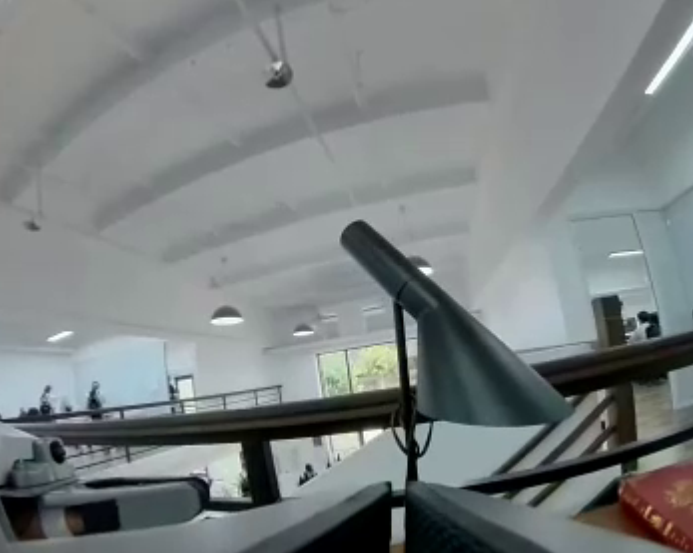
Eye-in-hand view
Let me know the depth of the lamp near <470, 368>.
0.25 meters
what is distance of pixel <426, 132> to the camera
3.64 meters
Depth to pixel <668, 302>, please.
2.28 meters
